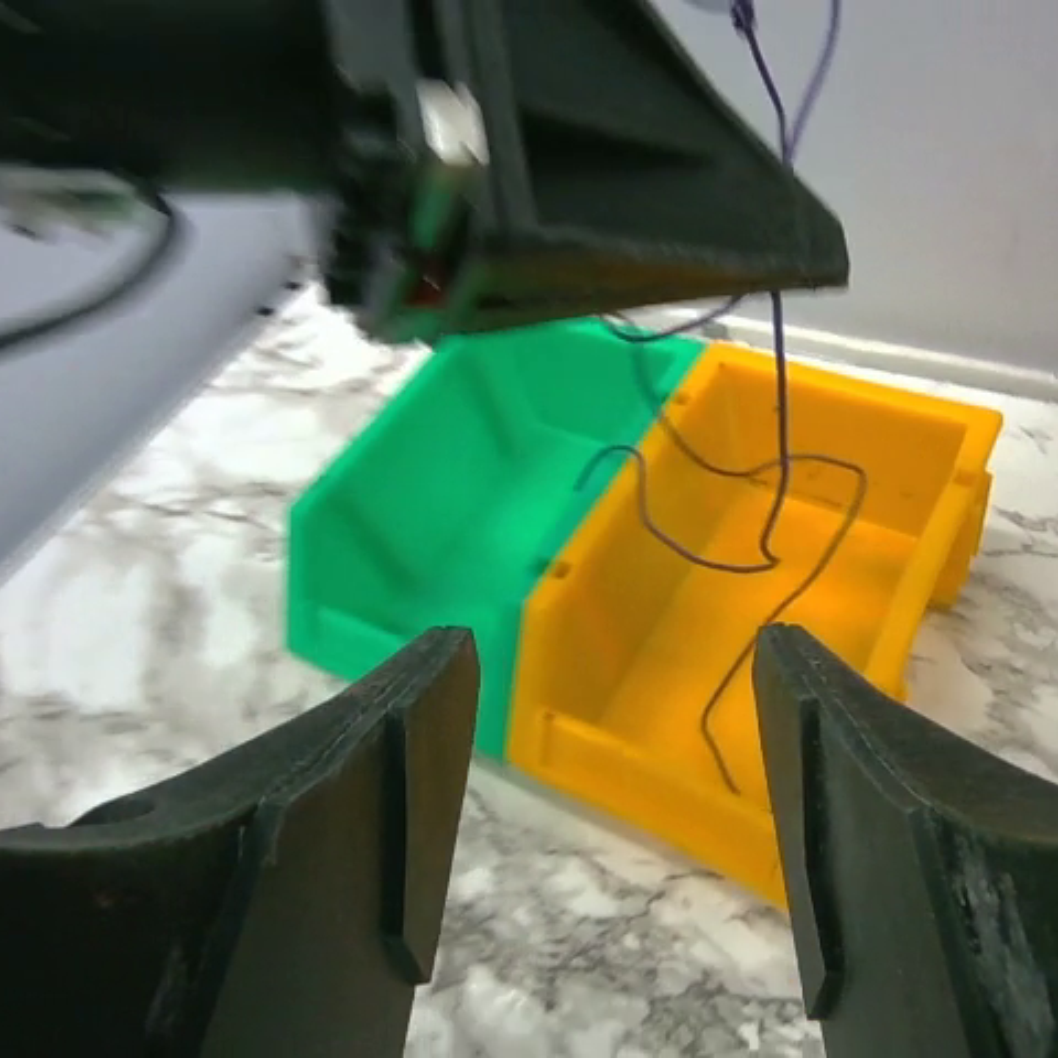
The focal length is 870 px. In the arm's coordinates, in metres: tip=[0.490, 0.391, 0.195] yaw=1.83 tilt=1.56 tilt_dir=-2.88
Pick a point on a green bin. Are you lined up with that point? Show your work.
Green bin: pixel (435, 497)
Going straight down, the gripper lands at: (734, 939)
Offset right in the picture ≈ -0.121 m
Offset up in the picture ≈ 0.190 m
Picture right, in the arm's axes = (cos(yaw), sin(yaw)) = (cos(1.83), sin(1.83)) = (-0.256, 0.967)
Picture up, in the arm's axes = (-sin(yaw), cos(yaw)) = (-0.967, -0.256)
Move = offset right × picture right + offset up × picture up = -0.121 × (-0.256, 0.967) + 0.190 × (-0.967, -0.256) = (-0.153, -0.166) m
Goal = tip + move = (0.490, 0.391) + (-0.153, -0.166) = (0.337, 0.225) m
Distance to move = √((-0.153)² + (-0.166)²) = 0.226 m
Lined up (within 0.02 m)? 0.226 ≥ 0.02, so no
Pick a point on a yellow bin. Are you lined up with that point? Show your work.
Yellow bin: pixel (843, 552)
Going straight down, the gripper lands at: (734, 939)
Offset right in the picture ≈ 0.059 m
Offset up in the picture ≈ 0.152 m
Picture right, in the arm's axes = (cos(yaw), sin(yaw)) = (cos(1.83), sin(1.83)) = (-0.256, 0.967)
Picture up, in the arm's axes = (-sin(yaw), cos(yaw)) = (-0.967, -0.256)
Move = offset right × picture right + offset up × picture up = 0.059 × (-0.256, 0.967) + 0.152 × (-0.967, -0.256) = (-0.162, 0.018) m
Goal = tip + move = (0.490, 0.391) + (-0.162, 0.018) = (0.328, 0.409) m
Distance to move = √((-0.162)² + 0.018²) = 0.163 m
Lined up (within 0.02 m)? 0.163 ≥ 0.02, so no
